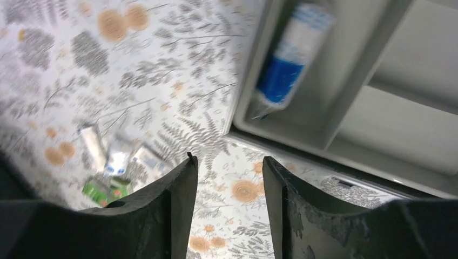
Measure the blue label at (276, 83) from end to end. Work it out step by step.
Actual size: about 3.5 cm
Edges: (268, 100), (288, 62)
Size in pixels = sqrt((288 - 268)^2 + (100 - 62)^2) = 43 px
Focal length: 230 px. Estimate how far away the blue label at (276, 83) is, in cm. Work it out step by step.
Distance = focal length * actual size / size in pixels = 230 * 3.5 / 43 = 18.7 cm
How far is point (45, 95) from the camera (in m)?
0.38
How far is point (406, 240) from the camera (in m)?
0.03
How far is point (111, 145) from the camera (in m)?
0.40
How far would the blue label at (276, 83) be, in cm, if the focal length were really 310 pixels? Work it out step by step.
Distance = focal length * actual size / size in pixels = 310 * 3.5 / 43 = 25.2 cm
